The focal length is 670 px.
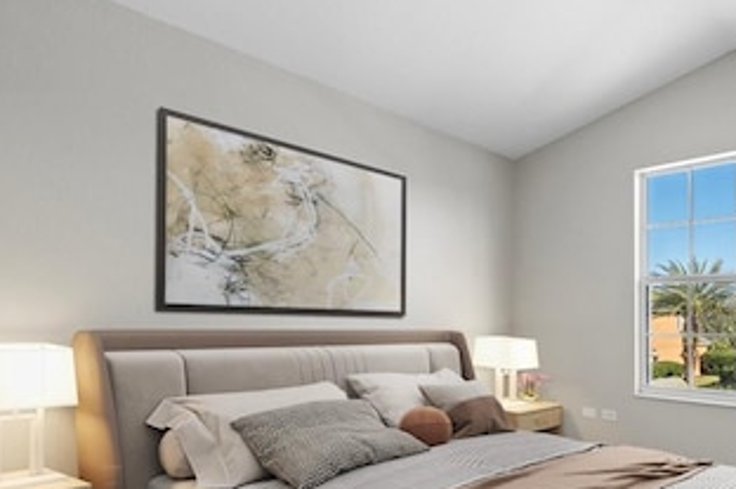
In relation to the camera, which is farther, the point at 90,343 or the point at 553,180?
the point at 553,180

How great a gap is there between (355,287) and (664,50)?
8.21 ft

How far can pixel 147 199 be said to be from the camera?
11.7ft

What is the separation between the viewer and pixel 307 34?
386cm

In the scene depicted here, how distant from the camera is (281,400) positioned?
127 inches

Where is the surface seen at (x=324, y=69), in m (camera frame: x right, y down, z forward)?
(-0.21, -1.00, 4.18)

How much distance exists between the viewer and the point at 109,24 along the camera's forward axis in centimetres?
351

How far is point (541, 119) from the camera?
16.4ft

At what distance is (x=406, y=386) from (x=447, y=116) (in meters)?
2.05

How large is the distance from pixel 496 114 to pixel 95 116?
104 inches

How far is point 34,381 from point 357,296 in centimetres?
202

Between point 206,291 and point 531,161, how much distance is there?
300 cm

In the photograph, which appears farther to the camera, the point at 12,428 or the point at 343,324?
the point at 343,324

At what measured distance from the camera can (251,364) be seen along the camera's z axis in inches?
140

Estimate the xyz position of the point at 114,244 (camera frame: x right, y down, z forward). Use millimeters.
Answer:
(-1148, 25, 3429)

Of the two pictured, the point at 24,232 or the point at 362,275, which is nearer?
the point at 24,232

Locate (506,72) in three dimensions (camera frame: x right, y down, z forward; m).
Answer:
(0.91, -1.09, 4.39)

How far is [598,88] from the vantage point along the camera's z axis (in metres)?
4.63

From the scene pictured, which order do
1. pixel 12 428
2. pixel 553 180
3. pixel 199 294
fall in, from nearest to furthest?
pixel 12 428
pixel 199 294
pixel 553 180

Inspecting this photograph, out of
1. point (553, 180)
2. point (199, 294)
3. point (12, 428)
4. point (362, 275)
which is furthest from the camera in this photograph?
point (553, 180)

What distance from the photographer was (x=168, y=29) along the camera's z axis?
3702 mm

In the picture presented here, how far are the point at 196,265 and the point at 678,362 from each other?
10.7ft

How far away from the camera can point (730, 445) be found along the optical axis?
4.01 meters
